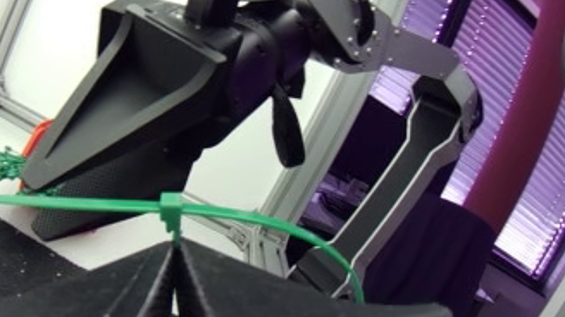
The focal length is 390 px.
Depth-wise, of point (464, 50) and point (467, 292), the nearer is point (467, 292).
The scene depth at point (242, 252) is 0.774 metres.
The scene depth at point (298, 114) is 0.822 metres.
The 3D distance between point (298, 114) and point (467, 292) comes to 0.785 metres.
